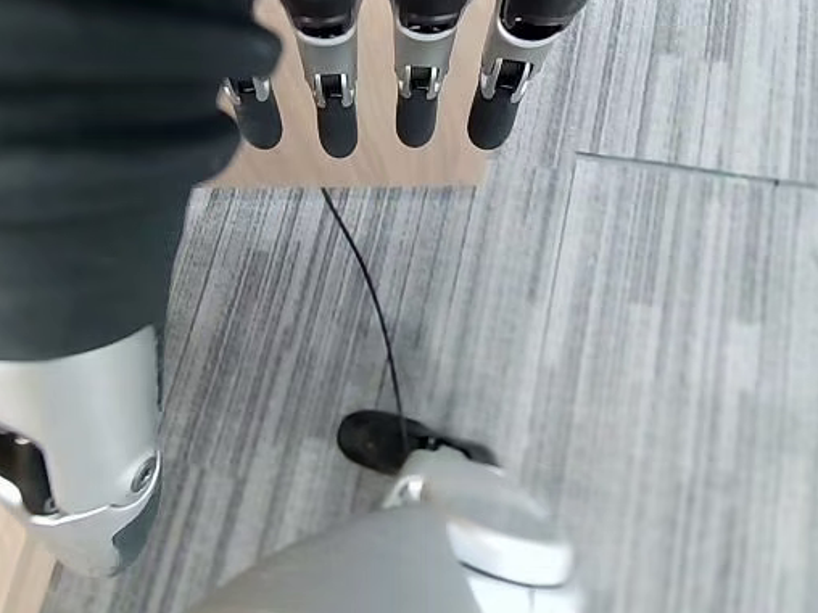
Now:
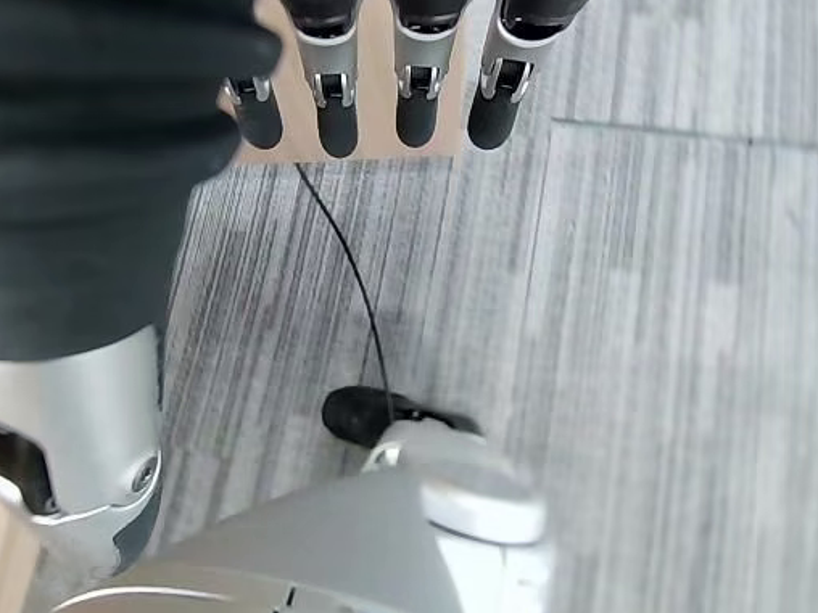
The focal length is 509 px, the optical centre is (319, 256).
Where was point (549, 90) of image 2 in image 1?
[575, 125]
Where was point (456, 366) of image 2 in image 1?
[474, 394]
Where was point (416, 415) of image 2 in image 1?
[432, 443]
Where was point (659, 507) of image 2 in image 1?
[677, 547]
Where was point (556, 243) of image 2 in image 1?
[577, 275]
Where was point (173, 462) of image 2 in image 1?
[188, 479]
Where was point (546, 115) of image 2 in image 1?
[571, 148]
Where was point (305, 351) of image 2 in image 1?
[323, 373]
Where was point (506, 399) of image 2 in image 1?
[523, 430]
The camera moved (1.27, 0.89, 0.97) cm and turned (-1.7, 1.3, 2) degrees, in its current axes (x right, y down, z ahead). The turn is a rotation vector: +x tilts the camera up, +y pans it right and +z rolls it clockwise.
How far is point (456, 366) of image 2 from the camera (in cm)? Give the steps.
In image 1: (474, 394)
Lens distortion: small
Without the rotation = (474, 394) rotated by (1.7, -1.3, -2) degrees = (465, 372)
Shift in x = 465 − 456 = 9 px, too small to triangulate
Estimated depth ≈ 59.3 cm
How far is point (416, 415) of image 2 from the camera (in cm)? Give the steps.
In image 1: (432, 443)
Lens distortion: small
Without the rotation = (432, 443) rotated by (1.7, -1.3, -2) degrees = (425, 421)
Shift in x = 425 − 416 = 9 px, too small to triangulate
Estimated depth ≈ 57.2 cm
